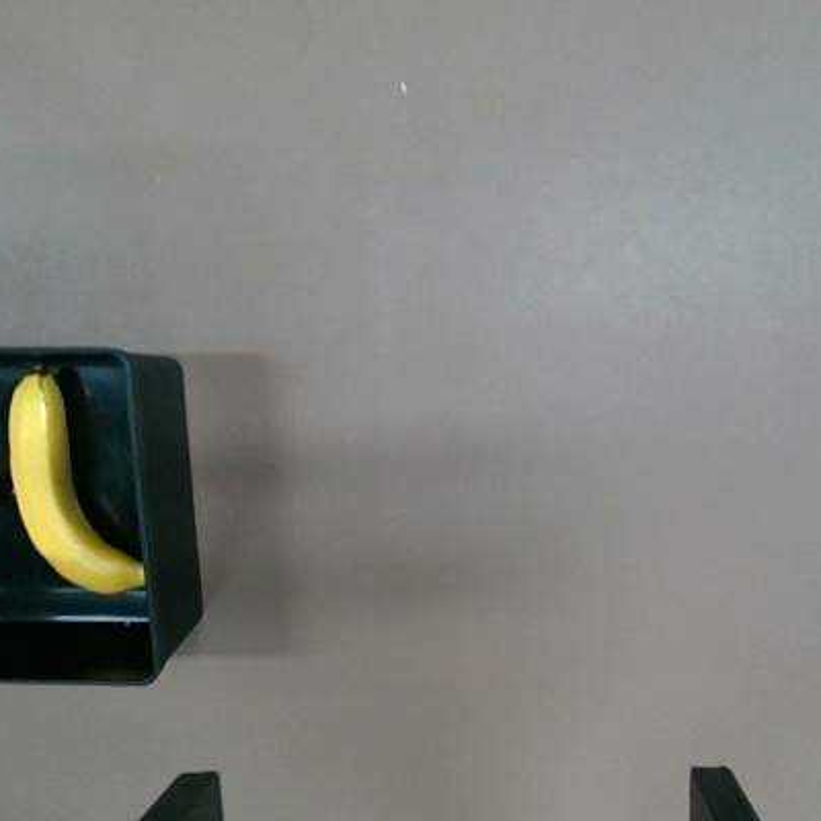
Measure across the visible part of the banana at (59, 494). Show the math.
Actual size ≈ 16.5 cm
Endpoints: (13, 396), (105, 592)
Size in the image = √((105 − 13)² + (592 − 396)²) = 217 px
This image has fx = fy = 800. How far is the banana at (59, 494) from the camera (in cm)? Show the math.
Depth = focal length × actual size ÷ size in the image = 800 × 16.5 ÷ 217 = 60.8 cm
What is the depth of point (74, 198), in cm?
60.5
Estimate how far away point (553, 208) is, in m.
0.591
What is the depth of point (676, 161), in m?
0.580
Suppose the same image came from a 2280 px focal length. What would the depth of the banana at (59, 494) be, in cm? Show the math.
Depth = focal length × actual size ÷ size in the image = 2280 × 16.5 ÷ 217 = 173.4 cm
